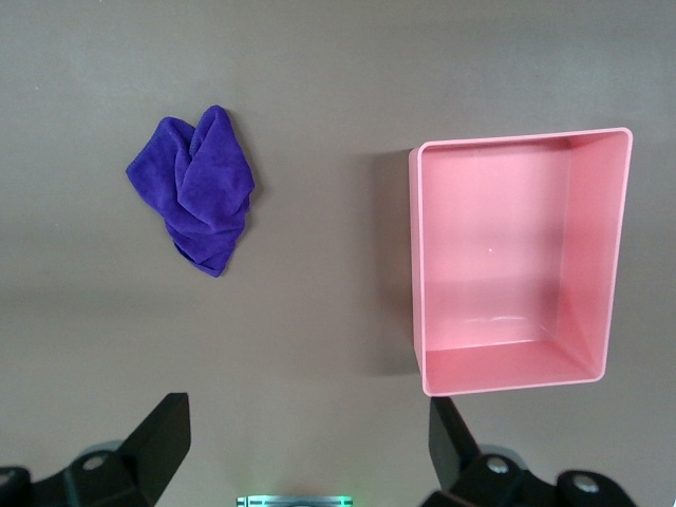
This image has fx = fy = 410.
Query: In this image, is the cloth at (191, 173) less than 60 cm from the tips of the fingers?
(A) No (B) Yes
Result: B
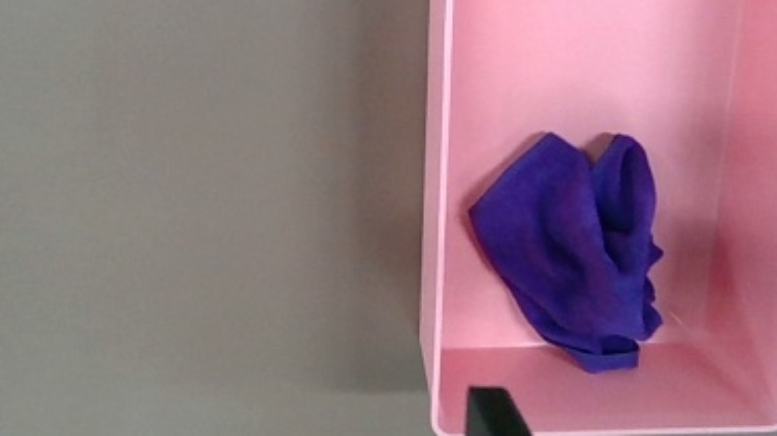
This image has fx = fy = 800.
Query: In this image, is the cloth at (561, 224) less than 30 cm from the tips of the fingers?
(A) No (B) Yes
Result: A
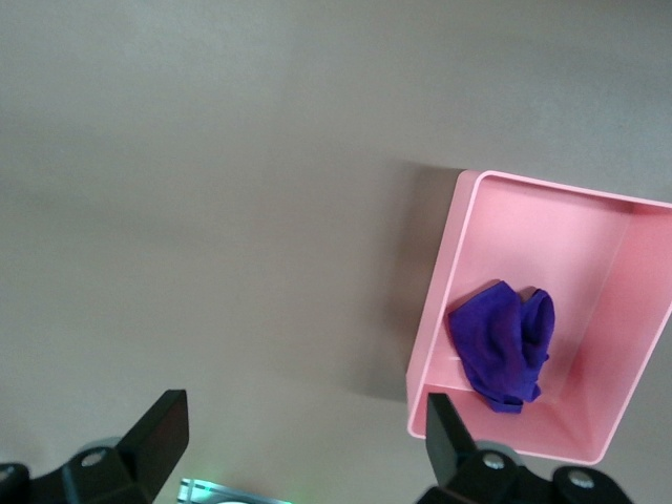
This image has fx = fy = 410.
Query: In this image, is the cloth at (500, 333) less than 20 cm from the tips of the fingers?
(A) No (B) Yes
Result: A
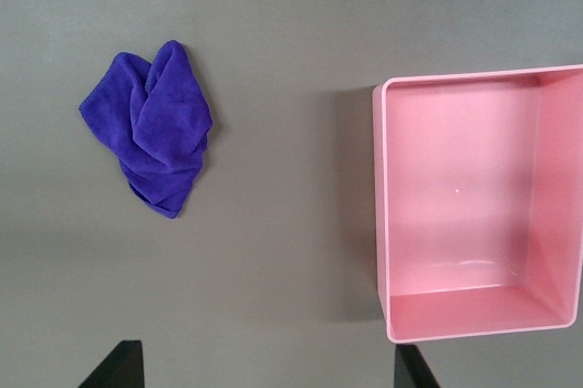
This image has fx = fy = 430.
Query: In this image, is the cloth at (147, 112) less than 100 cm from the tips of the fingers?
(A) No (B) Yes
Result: B
